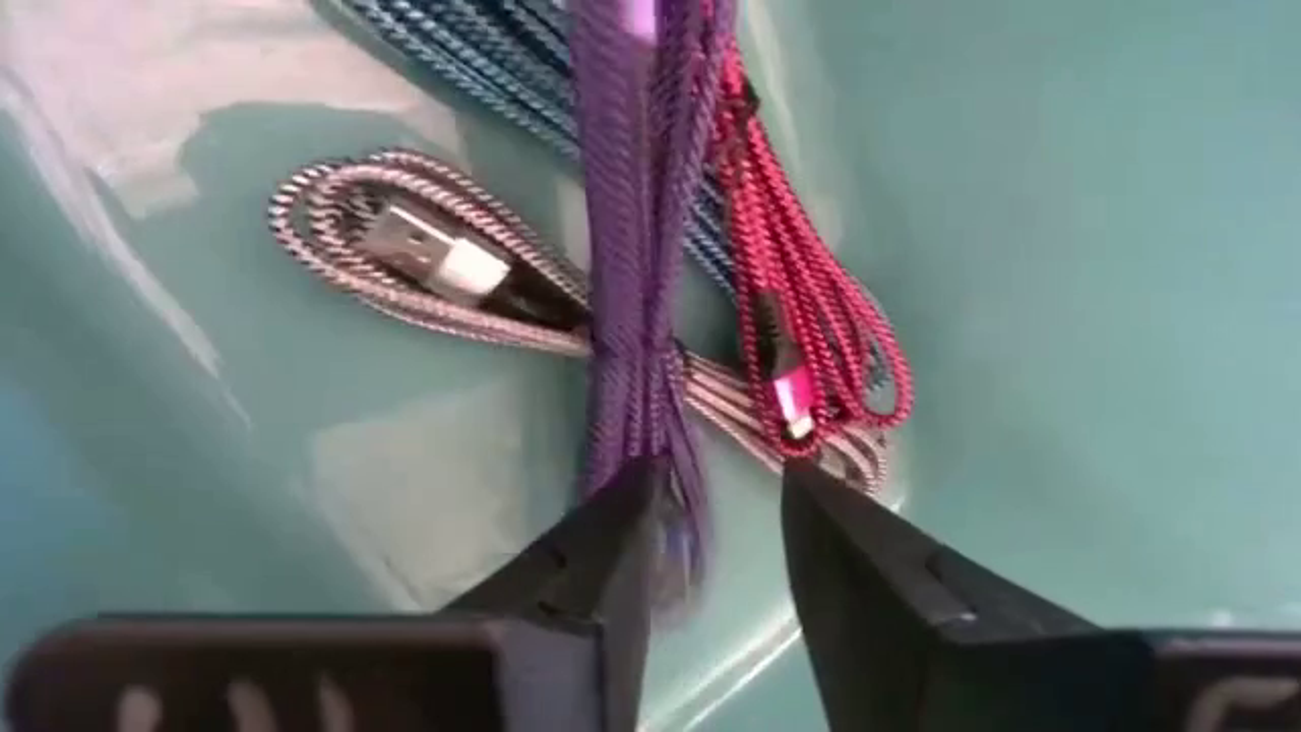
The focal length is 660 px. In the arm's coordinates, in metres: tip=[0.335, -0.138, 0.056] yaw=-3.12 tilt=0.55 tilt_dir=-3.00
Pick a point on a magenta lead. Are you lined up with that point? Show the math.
Magenta lead: at (801, 306)
Going straight down, the gripper lands at: (617, 423)
Offset right in the picture ≈ 0.054 m
Offset up in the picture ≈ 0.020 m
Picture right, in the arm's axes = (cos(yaw), sin(yaw)) = (cos(-3.12), sin(-3.12)) = (-1.000, -0.022)
Picture up, in the arm's axes = (-sin(yaw), cos(yaw)) = (0.022, -1.000)
Move = offset right × picture right + offset up × picture up = 0.054 × (-1.000, -0.022) + 0.020 × (0.022, -1.000) = (-0.054, -0.021) m
Target = tip + move = (0.335, -0.138) + (-0.054, -0.021) = (0.281, -0.159) m
Distance to move = √((-0.054)² + (-0.021)²) = 0.058 m
Lined up (within 0.02 m)? 0.058 ≥ 0.02, so no
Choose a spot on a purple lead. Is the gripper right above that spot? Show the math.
Purple lead: at (633, 242)
Going straight down, the gripper lands at: (617, 423)
Offset right in the picture ≈ -0.002 m
Offset up in the picture ≈ 0.039 m
Picture right, in the arm's axes = (cos(yaw), sin(yaw)) = (cos(-3.12), sin(-3.12)) = (-1.000, -0.022)
Picture up, in the arm's axes = (-sin(yaw), cos(yaw)) = (0.022, -1.000)
Move = offset right × picture right + offset up × picture up = -0.002 × (-1.000, -0.022) + 0.039 × (0.022, -1.000) = (0.003, -0.039) m
Target = tip + move = (0.335, -0.138) + (0.003, -0.039) = (0.338, -0.177) m
Distance to move = √(0.003² + (-0.039)²) = 0.039 m
Lined up (within 0.02 m)? 0.039 ≥ 0.02, so no
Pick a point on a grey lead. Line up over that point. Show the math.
Grey lead: at (407, 242)
Going straight down, the gripper lands at: (617, 423)
Offset right in the picture ≈ -0.035 m
Offset up in the picture ≈ 0.039 m
Picture right, in the arm's axes = (cos(yaw), sin(yaw)) = (cos(-3.12), sin(-3.12)) = (-1.000, -0.022)
Picture up, in the arm's axes = (-sin(yaw), cos(yaw)) = (0.022, -1.000)
Move = offset right × picture right + offset up × picture up = -0.035 × (-1.000, -0.022) + 0.039 × (0.022, -1.000) = (0.036, -0.038) m
Target = tip + move = (0.335, -0.138) + (0.036, -0.038) = (0.371, -0.176) m
Distance to move = √(0.036² + (-0.038)²) = 0.052 m
Already lined up (within 0.02 m)? 0.052 ≥ 0.02, so no
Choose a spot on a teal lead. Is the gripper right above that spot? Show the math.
Teal lead: at (478, 49)
Going straight down, the gripper lands at: (617, 423)
Offset right in the picture ≈ -0.017 m
Offset up in the picture ≈ 0.073 m
Picture right, in the arm's axes = (cos(yaw), sin(yaw)) = (cos(-3.12), sin(-3.12)) = (-1.000, -0.022)
Picture up, in the arm's axes = (-sin(yaw), cos(yaw)) = (0.022, -1.000)
Move = offset right × picture right + offset up × picture up = -0.017 × (-1.000, -0.022) + 0.073 × (0.022, -1.000) = (0.019, -0.073) m
Target = tip + move = (0.335, -0.138) + (0.019, -0.073) = (0.354, -0.211) m
Distance to move = √(0.019² + (-0.073)²) = 0.075 m
Lined up (within 0.02 m)? 0.075 ≥ 0.02, so no
